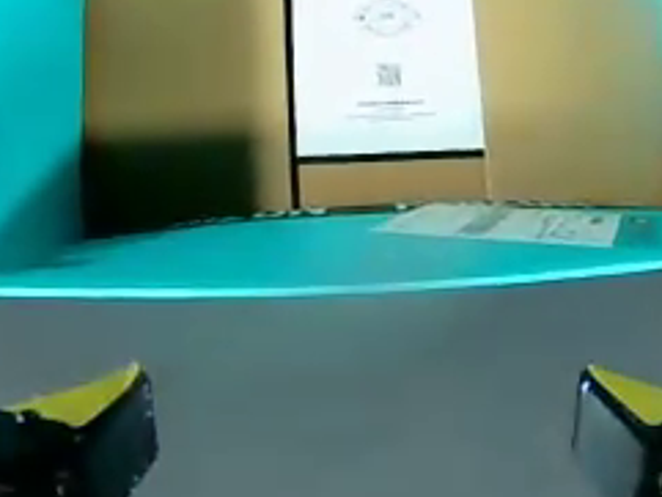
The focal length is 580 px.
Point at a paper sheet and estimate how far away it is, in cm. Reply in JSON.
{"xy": [383, 23], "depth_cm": 34.4}
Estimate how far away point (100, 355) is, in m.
0.349
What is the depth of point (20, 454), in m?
0.065
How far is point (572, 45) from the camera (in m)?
0.344
